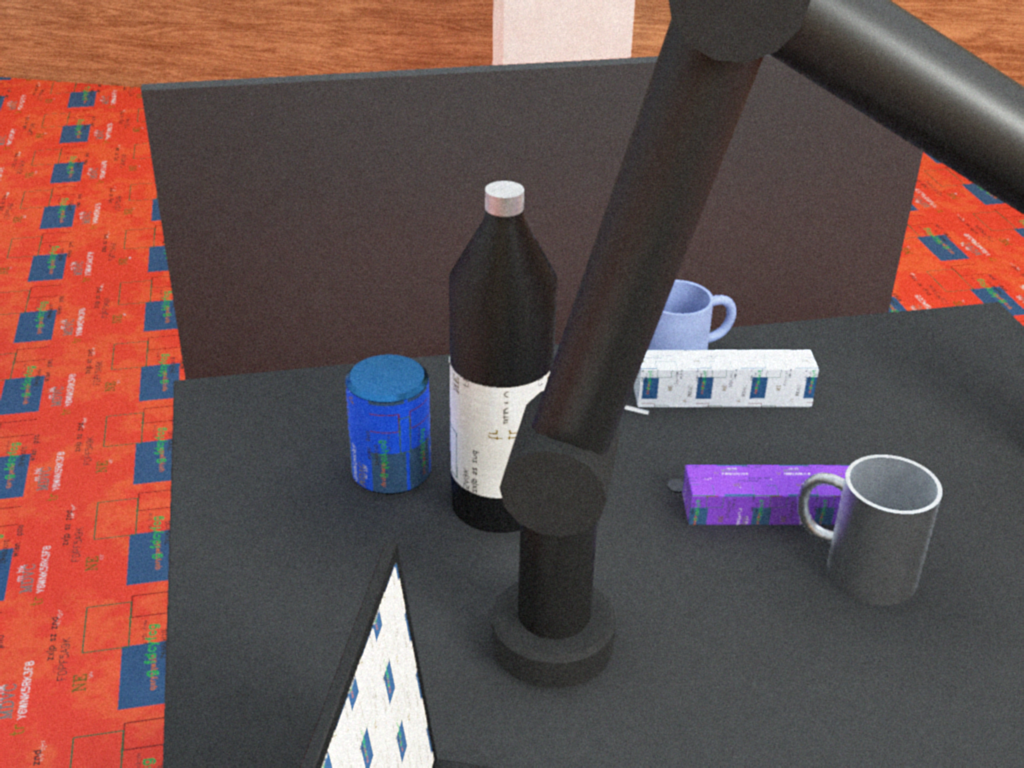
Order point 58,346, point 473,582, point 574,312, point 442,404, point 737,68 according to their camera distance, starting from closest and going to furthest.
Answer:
point 737,68
point 574,312
point 473,582
point 442,404
point 58,346

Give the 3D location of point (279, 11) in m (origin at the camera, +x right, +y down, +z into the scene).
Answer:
(-0.696, -1.116, 3.745)

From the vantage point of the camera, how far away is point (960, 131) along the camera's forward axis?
0.678 meters

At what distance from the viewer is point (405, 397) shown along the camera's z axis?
1.088 meters

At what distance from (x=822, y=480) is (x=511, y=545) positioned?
27.1 centimetres

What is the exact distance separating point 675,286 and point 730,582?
1.264 feet

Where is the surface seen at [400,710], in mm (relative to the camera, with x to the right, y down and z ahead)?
(-70, 206, 789)

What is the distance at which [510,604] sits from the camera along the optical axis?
0.981m

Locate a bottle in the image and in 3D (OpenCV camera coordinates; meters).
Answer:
(496,351), at (-0.012, -0.026, 0.998)

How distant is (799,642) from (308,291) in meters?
0.796

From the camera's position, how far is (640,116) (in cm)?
73.0

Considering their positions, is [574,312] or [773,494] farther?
[773,494]

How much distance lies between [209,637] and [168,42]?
10.590 ft

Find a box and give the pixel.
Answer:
[726,378]

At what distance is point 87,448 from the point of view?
7.855 feet

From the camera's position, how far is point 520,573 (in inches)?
37.00

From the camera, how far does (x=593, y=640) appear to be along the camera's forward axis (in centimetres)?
95.1

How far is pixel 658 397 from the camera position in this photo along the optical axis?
126.2 centimetres

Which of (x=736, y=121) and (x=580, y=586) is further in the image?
(x=580, y=586)
